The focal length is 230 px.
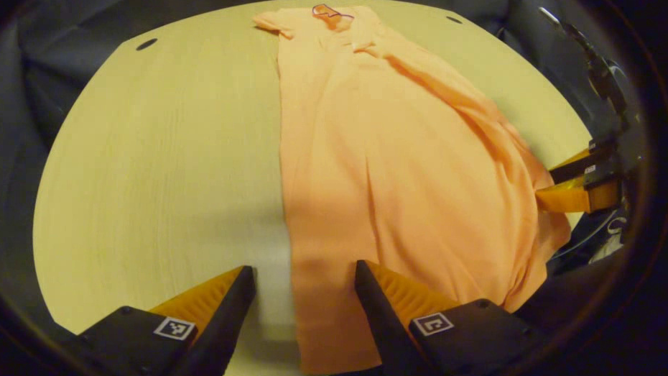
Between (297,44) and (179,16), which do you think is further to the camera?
(179,16)

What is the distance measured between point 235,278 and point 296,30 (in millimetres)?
390

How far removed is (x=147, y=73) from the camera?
0.25 meters

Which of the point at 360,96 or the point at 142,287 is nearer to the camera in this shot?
the point at 142,287

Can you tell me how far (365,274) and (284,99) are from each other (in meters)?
0.21

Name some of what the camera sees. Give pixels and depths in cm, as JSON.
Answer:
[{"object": "shirt", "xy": [388, 177], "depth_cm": 19.0}, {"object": "desk", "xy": [157, 177], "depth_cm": 17.5}]

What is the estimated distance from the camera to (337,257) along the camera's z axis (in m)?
0.16

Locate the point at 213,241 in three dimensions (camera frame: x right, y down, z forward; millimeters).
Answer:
(-93, 50, 159)

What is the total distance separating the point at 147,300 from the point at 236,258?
10.0cm

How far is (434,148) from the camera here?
210 millimetres

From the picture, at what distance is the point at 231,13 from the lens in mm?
371

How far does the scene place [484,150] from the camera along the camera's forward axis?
0.22 metres

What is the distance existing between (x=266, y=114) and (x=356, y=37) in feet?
0.67

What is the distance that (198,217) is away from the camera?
0.17m

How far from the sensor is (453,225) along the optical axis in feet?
0.58

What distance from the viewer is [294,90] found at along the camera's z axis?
0.23m

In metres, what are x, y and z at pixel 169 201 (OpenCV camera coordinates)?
(-0.145, 0.018, 0.167)
